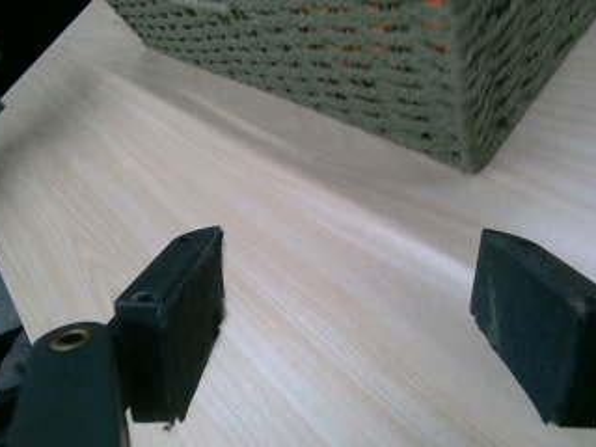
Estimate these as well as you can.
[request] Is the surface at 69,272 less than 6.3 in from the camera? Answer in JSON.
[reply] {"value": false}
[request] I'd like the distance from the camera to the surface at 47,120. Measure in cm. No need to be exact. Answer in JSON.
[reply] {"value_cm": 46}
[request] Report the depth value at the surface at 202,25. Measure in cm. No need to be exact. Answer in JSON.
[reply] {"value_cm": 28}
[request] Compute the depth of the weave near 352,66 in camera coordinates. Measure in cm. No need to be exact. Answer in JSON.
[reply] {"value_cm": 19}
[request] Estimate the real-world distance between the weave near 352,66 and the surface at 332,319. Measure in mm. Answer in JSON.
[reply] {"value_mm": 124}
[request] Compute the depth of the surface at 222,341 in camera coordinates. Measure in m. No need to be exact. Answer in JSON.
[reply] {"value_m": 0.22}
